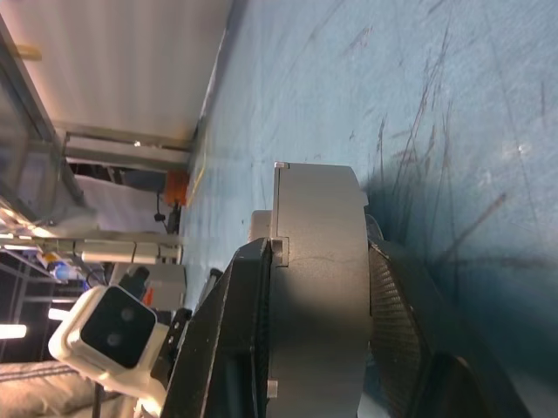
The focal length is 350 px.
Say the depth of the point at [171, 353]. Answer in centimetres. approx. 22.3 centimetres
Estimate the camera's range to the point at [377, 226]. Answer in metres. approx. 0.119 metres
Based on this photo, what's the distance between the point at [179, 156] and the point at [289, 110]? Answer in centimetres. approx. 94.1 centimetres
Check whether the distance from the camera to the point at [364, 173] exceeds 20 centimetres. no
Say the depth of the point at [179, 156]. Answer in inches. approx. 45.1 inches
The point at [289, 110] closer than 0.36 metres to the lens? yes
